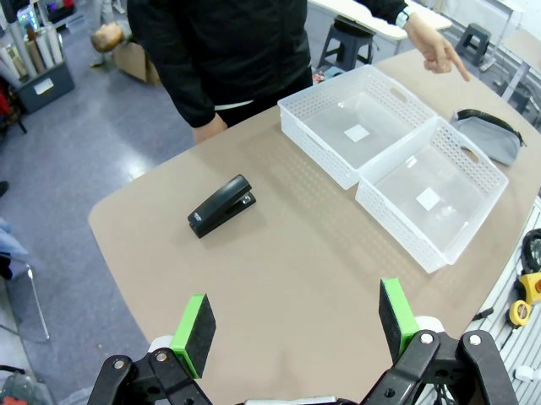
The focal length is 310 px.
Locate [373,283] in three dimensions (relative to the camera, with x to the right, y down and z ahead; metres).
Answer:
(0.163, 0.124, 0.467)

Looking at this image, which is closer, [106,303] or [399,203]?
[399,203]

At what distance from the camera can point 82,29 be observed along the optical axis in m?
2.865

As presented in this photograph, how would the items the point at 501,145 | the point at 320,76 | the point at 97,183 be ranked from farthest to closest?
the point at 97,183, the point at 320,76, the point at 501,145

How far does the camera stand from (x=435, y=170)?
0.598 m

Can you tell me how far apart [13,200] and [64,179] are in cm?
45.3

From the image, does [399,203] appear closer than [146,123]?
Yes

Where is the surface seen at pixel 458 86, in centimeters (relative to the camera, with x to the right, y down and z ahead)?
(59.4, -38.5, 79.7)

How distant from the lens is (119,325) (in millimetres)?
1219

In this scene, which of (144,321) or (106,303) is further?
(106,303)

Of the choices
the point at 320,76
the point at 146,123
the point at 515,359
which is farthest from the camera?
the point at 146,123

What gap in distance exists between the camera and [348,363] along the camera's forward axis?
400mm

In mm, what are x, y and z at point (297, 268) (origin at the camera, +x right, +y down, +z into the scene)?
(40, 97, 477)

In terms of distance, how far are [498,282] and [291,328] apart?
568 millimetres

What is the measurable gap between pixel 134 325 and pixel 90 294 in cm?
29.2

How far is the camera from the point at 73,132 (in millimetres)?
1870

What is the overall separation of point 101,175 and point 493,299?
1.952 m

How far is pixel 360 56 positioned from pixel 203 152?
2050 mm

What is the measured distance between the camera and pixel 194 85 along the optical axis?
1.882ft

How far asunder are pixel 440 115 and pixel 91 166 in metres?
1.876

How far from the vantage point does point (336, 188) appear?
22.08 inches

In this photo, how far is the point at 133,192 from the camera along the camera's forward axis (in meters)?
0.536

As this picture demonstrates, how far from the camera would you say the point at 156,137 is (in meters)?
1.831
